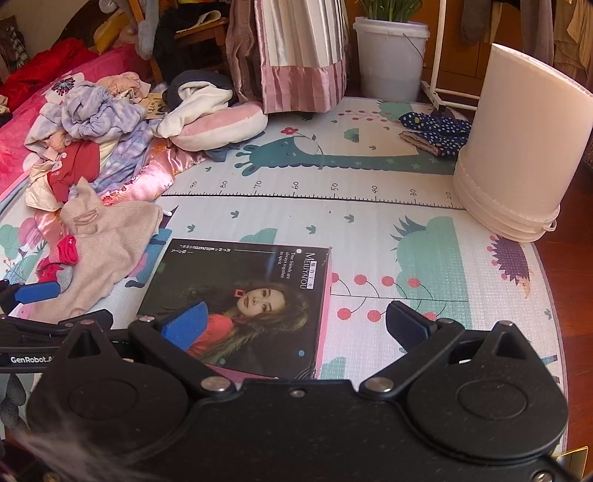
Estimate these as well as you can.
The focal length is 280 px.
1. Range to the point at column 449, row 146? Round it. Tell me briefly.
Approximately 29 inches.
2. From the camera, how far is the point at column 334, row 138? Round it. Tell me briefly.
It's roughly 33 inches from the lens.
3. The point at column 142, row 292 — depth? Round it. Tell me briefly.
It's 21 inches away.
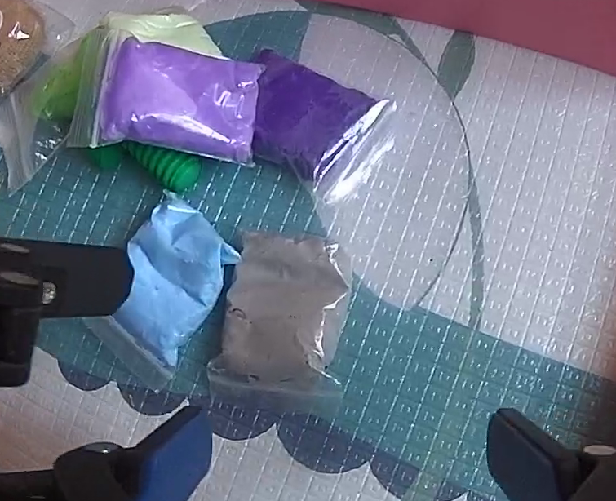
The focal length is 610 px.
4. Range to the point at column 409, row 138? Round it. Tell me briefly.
Approximately 9 inches.
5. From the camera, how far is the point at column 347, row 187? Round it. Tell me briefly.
It's roughly 9 inches from the lens.
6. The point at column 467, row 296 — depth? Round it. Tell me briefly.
It's 8 inches away.
